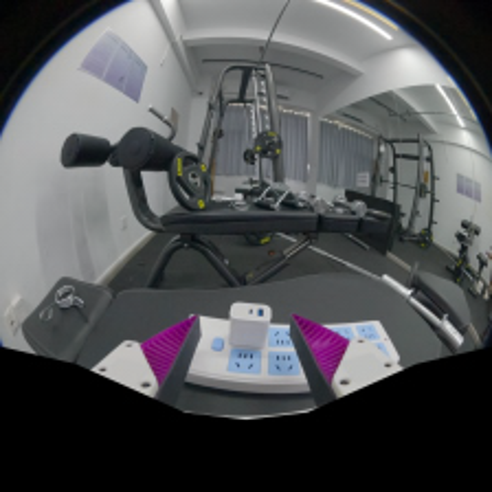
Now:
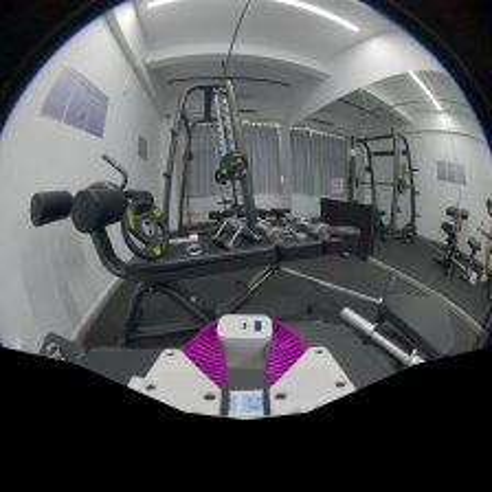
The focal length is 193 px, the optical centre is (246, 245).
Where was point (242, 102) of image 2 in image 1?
[276, 87]
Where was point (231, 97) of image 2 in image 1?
[269, 80]
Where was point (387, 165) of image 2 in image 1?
[411, 169]
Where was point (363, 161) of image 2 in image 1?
[388, 161]
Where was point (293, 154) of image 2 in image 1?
[321, 145]
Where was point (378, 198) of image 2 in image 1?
[400, 199]
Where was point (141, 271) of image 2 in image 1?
[183, 221]
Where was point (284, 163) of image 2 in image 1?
[312, 152]
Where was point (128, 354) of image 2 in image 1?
[175, 293]
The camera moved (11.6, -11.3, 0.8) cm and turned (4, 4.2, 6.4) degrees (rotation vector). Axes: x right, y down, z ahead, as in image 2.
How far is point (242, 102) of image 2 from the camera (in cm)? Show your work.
Same point in image 1: (276, 87)
Lens distortion: too large to triangulate
Estimated depth ≈ 346.4 cm
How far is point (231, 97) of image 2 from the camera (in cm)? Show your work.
Same point in image 1: (269, 80)
Lens distortion: too large to triangulate
Estimated depth ≈ 172.6 cm
